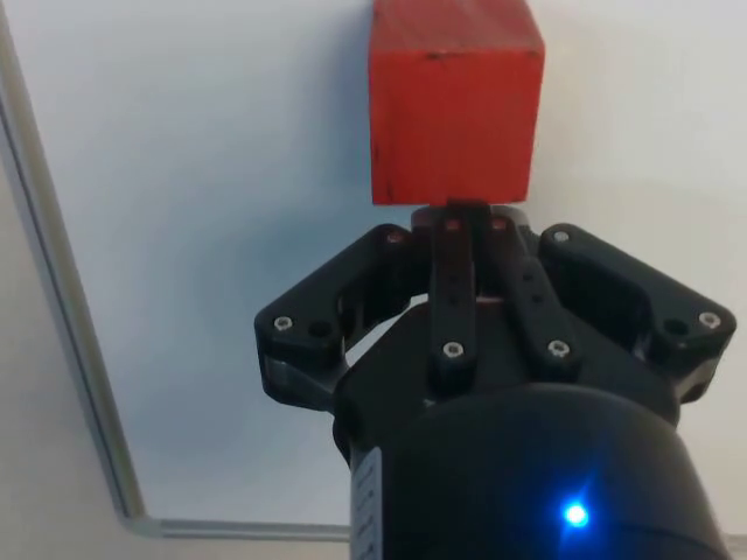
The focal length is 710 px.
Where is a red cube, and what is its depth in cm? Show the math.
Location: (454, 100)
Edges: (369, 102), (538, 102)
Size in pixels = 538 - 369 = 169 px
Actual size: about 4.2 cm
Distance = focal length * actual size / size in pixels = 710 * 4.2 / 169 = 17.6 cm
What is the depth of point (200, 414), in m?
0.375
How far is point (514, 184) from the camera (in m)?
0.194
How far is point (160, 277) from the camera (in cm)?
31.7
